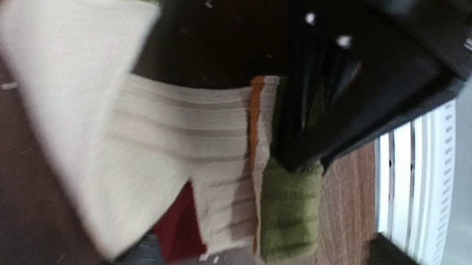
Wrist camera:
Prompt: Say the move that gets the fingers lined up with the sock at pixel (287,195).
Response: Right by 1.0 centimetres / up by 0.8 centimetres.

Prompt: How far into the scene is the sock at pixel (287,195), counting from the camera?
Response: About 11.1 centimetres.

